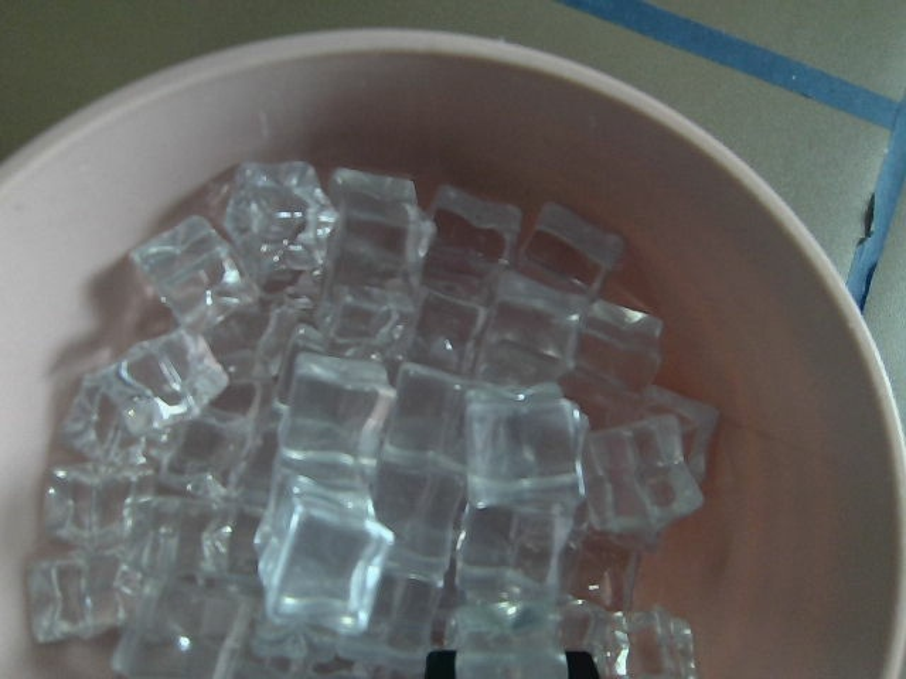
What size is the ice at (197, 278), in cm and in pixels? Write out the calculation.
Real span ≈ 2.3 cm
Edges: (167, 231), (222, 317)
Span in pixels = √((222 - 167)² + (317 - 231)²) = 102 px
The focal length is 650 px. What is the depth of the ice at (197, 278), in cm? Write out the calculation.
Distance from the camera = focal length · real span / span in pixels = 650 · 2.3 / 102 = 14.7 cm
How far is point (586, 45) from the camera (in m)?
0.211
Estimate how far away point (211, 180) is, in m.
0.145
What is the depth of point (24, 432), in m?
0.148
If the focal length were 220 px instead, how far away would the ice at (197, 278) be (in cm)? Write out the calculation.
Distance from the camera = focal length · real span / span in pixels = 220 · 2.3 / 102 = 5.0 cm
